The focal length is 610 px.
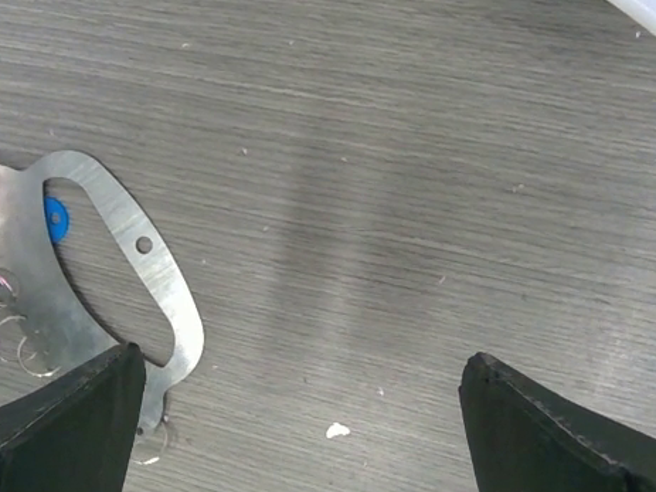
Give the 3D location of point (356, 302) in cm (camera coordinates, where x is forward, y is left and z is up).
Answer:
(26.7, -1.2, -2.5)

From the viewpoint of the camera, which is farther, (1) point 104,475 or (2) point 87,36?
(2) point 87,36

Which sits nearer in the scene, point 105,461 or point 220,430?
point 105,461

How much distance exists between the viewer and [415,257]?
262mm

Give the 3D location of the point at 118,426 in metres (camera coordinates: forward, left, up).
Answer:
(0.130, 0.046, -0.039)

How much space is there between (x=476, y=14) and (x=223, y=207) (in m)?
0.13

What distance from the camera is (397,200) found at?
0.26 m

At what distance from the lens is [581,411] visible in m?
0.10

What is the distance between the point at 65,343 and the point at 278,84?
6.30 inches

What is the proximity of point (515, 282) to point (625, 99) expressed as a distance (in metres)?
0.08

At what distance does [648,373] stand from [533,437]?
17.4 centimetres

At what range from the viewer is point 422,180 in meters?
0.26

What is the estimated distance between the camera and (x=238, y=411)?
279 mm

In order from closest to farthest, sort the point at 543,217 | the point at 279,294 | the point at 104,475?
the point at 104,475, the point at 543,217, the point at 279,294

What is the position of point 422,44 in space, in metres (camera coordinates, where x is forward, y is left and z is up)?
(0.258, -0.039, 0.082)

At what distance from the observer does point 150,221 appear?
282 mm

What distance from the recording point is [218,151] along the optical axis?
0.28 metres

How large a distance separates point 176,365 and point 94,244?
69mm

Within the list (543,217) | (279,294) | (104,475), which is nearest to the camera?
(104,475)

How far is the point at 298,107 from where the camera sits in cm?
26.8

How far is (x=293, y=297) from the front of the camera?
0.891 ft

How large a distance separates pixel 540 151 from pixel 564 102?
0.02 m

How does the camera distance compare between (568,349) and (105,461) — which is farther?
(568,349)
